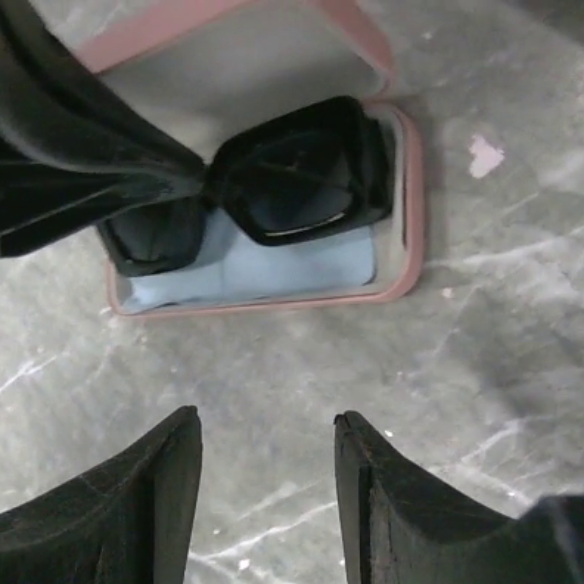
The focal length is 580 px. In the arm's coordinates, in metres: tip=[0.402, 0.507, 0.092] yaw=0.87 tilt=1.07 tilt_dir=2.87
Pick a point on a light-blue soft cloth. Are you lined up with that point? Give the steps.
Light-blue soft cloth: at (235, 272)
Going straight down, the gripper lands at: (408, 403)
Offset right in the image ≈ -0.079 m
Offset up in the image ≈ 0.055 m
Image right, in the arm's axes = (cos(yaw), sin(yaw)) = (cos(0.87), sin(0.87)) = (0.645, 0.764)
Image up, in the arm's axes = (-sin(yaw), cos(yaw)) = (-0.764, 0.645)
Move = offset right · image right + offset up · image up = -0.079 · (0.645, 0.764) + 0.055 · (-0.764, 0.645) = (-0.093, -0.025) m
New position = tip + move = (0.402, 0.507) + (-0.093, -0.025) = (0.309, 0.482) m
Distance to move = √((-0.093)² + (-0.025)²) = 0.096 m
Lined up (within 0.02 m)? 0.096 ≥ 0.02, so no
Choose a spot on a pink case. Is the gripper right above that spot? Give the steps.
Pink case: at (208, 70)
Going straight down, the gripper lands at: (408, 403)
Offset right in the image ≈ -0.038 m
Offset up in the image ≈ 0.108 m
Image right, in the arm's axes = (cos(yaw), sin(yaw)) = (cos(0.87), sin(0.87)) = (0.645, 0.764)
Image up, in the arm's axes = (-sin(yaw), cos(yaw)) = (-0.764, 0.645)
Move = offset right · image right + offset up · image up = -0.038 · (0.645, 0.764) + 0.108 · (-0.764, 0.645) = (-0.107, 0.041) m
New position = tip + move = (0.402, 0.507) + (-0.107, 0.041) = (0.295, 0.548) m
Distance to move = √((-0.107)² + 0.041²) = 0.115 m
Lined up (within 0.02 m)? 0.115 ≥ 0.02, so no
